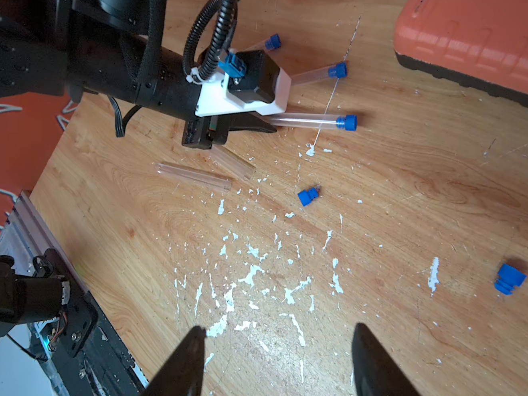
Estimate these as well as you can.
1. What is the fingertip distance to the blue stopper at column 510, row 277? Use a full sentence.
Distance from the claw tips to the blue stopper at column 510, row 277 is estimated at 21.9 cm.
2. Is the bare tube at column 201, row 177 positioned less than 20 cm from the arm's fingertips? Yes or no?
No
